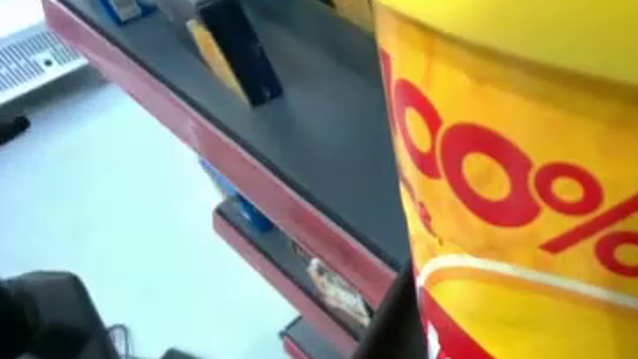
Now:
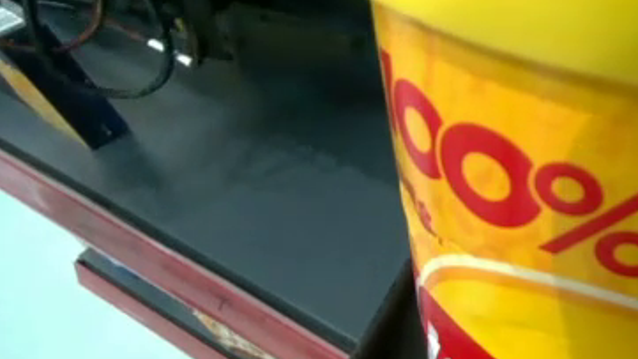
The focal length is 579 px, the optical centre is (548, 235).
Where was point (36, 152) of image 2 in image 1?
[206, 103]
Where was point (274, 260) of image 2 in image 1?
[394, 223]
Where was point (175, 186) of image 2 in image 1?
[316, 146]
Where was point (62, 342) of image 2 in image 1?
[191, 282]
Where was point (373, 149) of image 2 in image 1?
hidden
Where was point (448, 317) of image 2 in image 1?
on the gripper
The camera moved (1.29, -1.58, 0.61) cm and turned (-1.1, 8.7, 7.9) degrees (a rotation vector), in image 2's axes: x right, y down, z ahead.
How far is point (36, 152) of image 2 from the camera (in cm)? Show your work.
Match in image 1: (206, 103)
Lens distortion: too large to triangulate
Depth ≈ 51.6 cm
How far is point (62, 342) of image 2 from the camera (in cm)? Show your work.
Match in image 1: (191, 282)
Lens distortion: small
Without the rotation = (191, 282) rotated by (1.1, -8.7, -7.9) degrees = (68, 336)
Parallax in x = 68 - 62 = 6 px, too small to triangulate
Depth ≈ 149.5 cm
